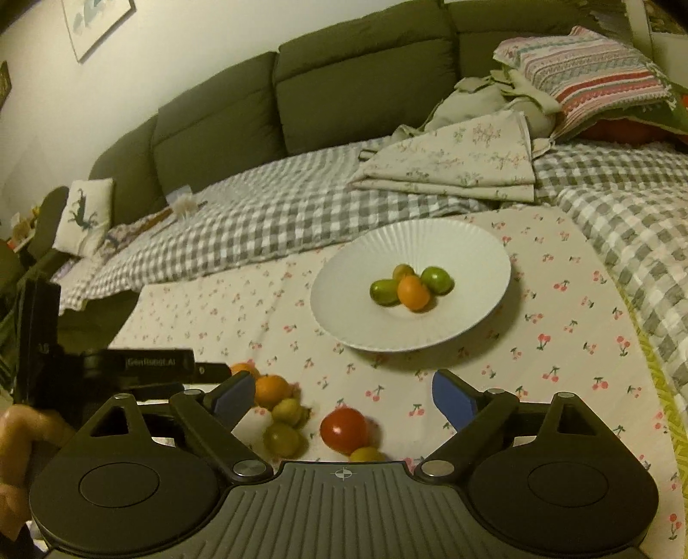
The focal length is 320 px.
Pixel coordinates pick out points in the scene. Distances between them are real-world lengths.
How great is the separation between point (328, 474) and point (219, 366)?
0.747 feet

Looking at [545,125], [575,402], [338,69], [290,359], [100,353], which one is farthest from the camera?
[338,69]

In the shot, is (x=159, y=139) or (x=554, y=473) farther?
(x=159, y=139)

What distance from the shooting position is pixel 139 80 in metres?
1.029

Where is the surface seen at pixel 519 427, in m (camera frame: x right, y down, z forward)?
(0.050, 0.037, 0.077)

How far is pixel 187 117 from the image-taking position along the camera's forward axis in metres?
0.988

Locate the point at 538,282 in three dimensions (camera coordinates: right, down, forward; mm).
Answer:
(198, -16, 287)

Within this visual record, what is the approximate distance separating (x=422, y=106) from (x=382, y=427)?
2.706 ft

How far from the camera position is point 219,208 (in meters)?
0.658

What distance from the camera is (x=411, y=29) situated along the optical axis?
669 millimetres

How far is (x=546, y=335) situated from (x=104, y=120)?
196.4 cm

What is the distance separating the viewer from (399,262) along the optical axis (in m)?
0.385

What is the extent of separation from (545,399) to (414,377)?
11.6 centimetres

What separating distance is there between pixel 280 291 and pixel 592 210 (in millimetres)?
424

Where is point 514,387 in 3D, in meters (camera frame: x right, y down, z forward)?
(0.136, 0.072, 0.225)

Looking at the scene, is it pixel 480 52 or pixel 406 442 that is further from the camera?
pixel 480 52

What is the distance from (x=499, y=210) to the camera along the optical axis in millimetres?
387

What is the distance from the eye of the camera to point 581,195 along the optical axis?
0.316 metres

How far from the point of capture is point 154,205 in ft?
3.716

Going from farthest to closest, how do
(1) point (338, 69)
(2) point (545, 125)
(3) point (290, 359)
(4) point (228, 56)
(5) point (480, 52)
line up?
1. (4) point (228, 56)
2. (1) point (338, 69)
3. (5) point (480, 52)
4. (2) point (545, 125)
5. (3) point (290, 359)

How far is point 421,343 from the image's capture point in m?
0.249

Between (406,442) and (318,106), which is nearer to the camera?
(406,442)

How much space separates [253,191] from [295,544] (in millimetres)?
758
